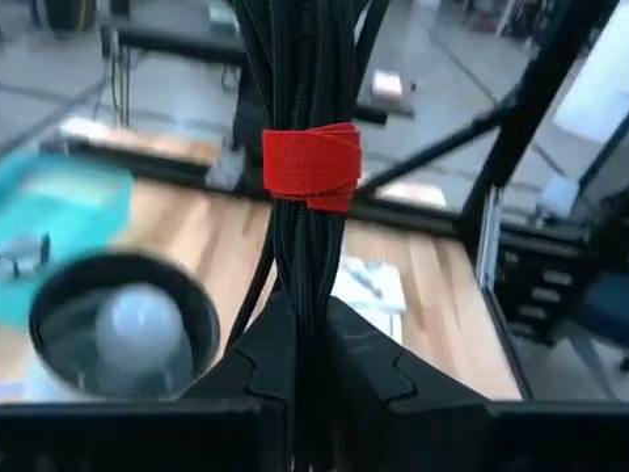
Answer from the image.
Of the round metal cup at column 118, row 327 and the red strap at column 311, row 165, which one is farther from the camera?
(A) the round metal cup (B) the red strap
A
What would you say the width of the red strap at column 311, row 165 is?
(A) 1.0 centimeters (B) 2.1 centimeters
B
